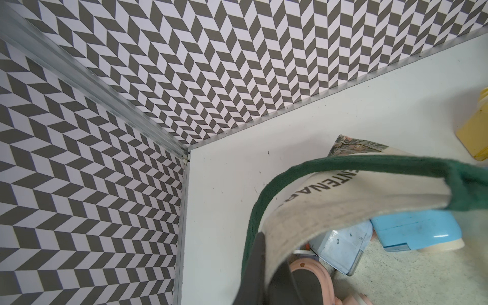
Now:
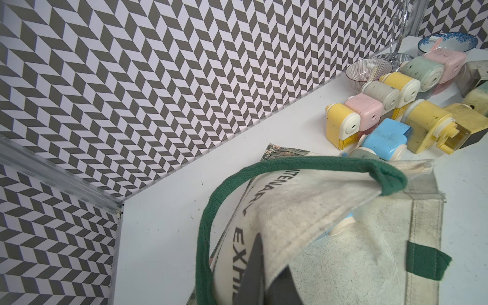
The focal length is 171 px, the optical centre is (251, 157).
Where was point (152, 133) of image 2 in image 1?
[223, 85]
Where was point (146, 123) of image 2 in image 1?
[218, 72]
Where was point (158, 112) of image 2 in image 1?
[234, 60]
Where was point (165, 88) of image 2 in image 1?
[248, 27]
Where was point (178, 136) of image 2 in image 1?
[249, 91]
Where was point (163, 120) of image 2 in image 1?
[237, 71]
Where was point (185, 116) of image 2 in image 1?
[262, 68]
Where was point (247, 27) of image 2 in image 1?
out of view
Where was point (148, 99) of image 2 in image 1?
[225, 43]
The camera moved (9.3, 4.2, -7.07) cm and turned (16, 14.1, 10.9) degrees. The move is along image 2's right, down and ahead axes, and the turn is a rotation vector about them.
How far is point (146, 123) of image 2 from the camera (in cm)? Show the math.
Match in image 1: (218, 72)
Lens distortion: small, but non-square pixels can throw off triangulation
Depth by eye ~ 47.1 cm
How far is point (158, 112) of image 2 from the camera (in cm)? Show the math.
Match in image 1: (234, 60)
Lens distortion: small, but non-square pixels can throw off triangulation
Depth by eye ~ 46.9 cm
